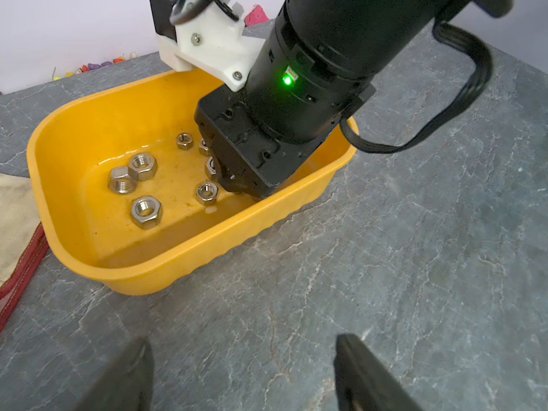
In the wrist camera image, the vertical offset of the white bracket located at 212,47 from the gripper's pointing line is 7.6cm up.
To reach the white bracket located at 212,47, the hand has to go left.
Along where the gripper points, the separation between its tips and the white bracket located at 212,47 is 13.0cm.
